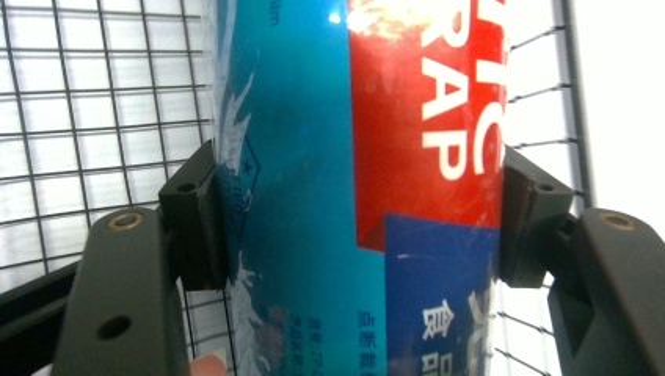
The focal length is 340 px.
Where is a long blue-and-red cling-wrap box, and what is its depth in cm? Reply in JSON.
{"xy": [361, 82], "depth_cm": 5.5}
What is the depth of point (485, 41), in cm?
6.0
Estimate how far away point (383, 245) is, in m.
0.060
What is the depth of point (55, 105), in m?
0.102
